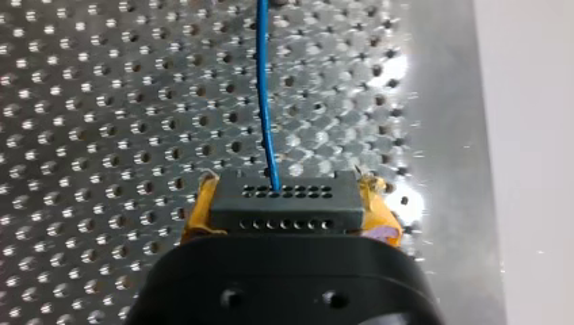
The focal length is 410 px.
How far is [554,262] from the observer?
30.0cm

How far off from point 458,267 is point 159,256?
0.210 m

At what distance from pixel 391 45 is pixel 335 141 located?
0.259 feet

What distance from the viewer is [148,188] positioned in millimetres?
282

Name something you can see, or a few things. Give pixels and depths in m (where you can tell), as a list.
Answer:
- blue cable [264,87]
- perforated metal worktop [102,102]: 0.285 m
- black connector [284,197]

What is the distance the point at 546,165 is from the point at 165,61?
0.284 metres

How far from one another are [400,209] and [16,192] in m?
0.265

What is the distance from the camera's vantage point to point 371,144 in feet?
0.945

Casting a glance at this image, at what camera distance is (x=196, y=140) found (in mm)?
284

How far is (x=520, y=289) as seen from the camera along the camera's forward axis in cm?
29.8

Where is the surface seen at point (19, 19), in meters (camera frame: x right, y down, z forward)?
(-0.188, -0.108, 0.284)

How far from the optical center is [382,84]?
28.8 centimetres

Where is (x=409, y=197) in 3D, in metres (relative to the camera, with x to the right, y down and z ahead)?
(0.086, 0.016, 0.290)

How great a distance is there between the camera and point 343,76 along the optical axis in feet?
0.947

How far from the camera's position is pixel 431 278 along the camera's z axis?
11.35 inches
